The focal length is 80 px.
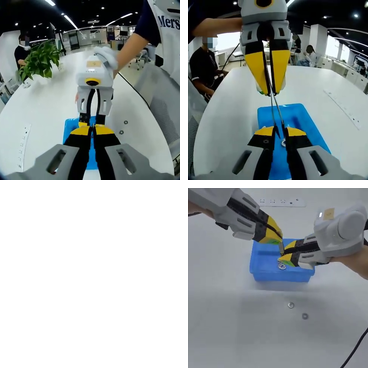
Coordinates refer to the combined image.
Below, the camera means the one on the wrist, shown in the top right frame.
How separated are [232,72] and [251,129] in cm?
49.2

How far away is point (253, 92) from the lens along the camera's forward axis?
32.9cm

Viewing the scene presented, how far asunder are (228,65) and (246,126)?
4.01 meters

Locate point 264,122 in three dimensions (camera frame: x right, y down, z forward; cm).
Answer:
(-3.7, 9.0, 20.3)

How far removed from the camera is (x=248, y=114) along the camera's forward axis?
23.0 centimetres

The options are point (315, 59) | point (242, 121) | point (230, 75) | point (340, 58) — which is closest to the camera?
point (242, 121)

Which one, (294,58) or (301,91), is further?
(294,58)

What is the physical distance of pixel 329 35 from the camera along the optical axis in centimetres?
318.4

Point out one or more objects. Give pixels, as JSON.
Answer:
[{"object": "tweezers", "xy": [279, 109]}]

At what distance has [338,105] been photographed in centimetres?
28.9

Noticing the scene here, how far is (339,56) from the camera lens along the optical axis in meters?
3.92

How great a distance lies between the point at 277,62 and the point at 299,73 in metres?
0.54

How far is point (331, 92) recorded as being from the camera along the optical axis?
37.7 cm

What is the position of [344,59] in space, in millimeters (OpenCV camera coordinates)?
(4579, -2169, 3725)

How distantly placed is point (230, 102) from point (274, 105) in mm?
172

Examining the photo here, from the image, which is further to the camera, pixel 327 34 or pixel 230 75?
pixel 327 34

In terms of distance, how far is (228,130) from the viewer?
0.546 ft

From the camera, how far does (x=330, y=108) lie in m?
0.27
